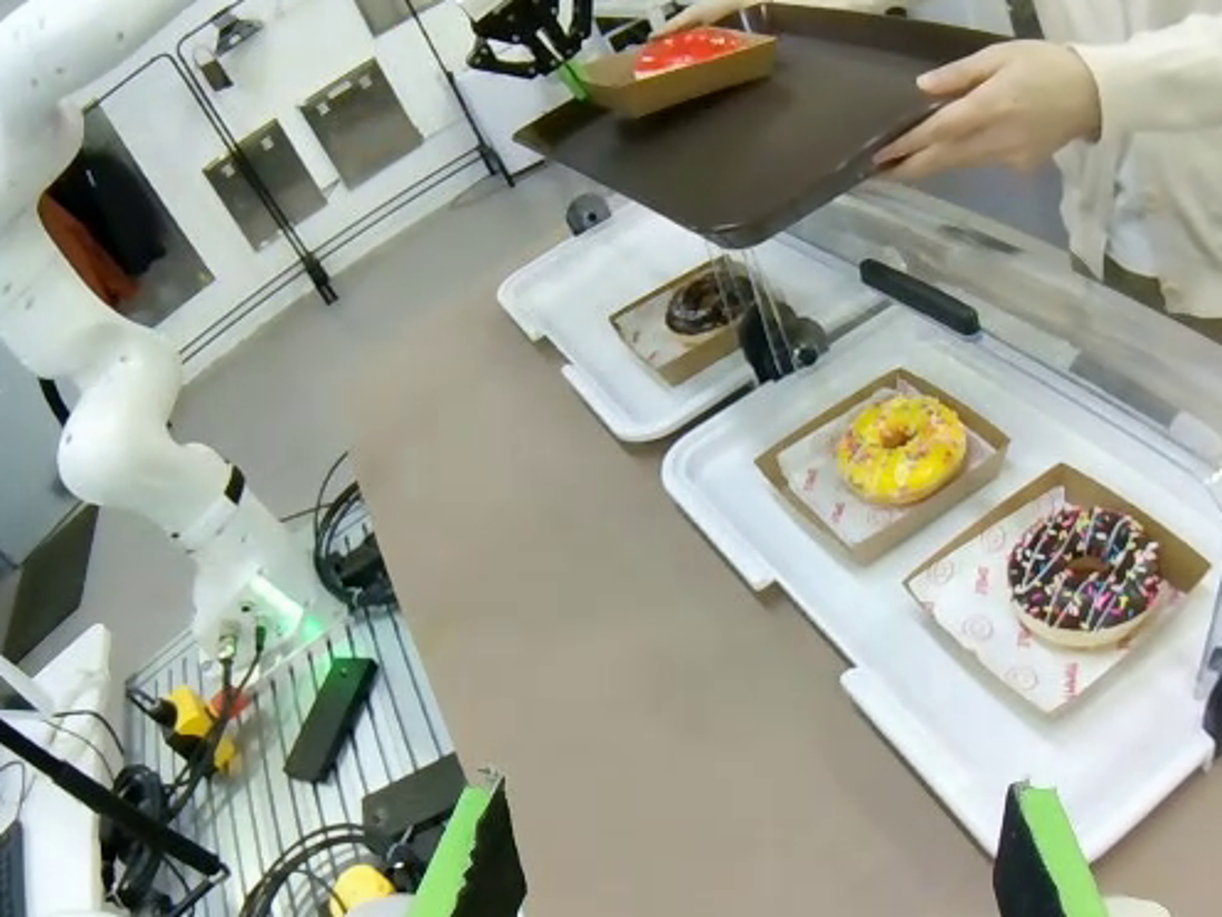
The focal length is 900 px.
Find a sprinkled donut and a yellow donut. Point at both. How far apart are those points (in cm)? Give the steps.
Sprinkled donut: at (1085, 568), depth ≈ 49.3 cm
Yellow donut: at (902, 449), depth ≈ 61.4 cm
Difference in the image plane ≈ 11.8 cm
Depth difference = 61.4 - 49.3 = 12.1 cm
Straight-line distance = √(difference in the image plane² + depth difference²) = √(11.8² + 12.1²) = 16.9 cm
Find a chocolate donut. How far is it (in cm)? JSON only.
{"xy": [705, 301], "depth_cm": 84.0}
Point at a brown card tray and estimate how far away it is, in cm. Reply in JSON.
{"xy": [740, 161], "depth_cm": 56.3}
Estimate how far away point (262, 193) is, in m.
3.491
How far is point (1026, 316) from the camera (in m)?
0.420
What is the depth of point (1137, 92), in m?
0.451
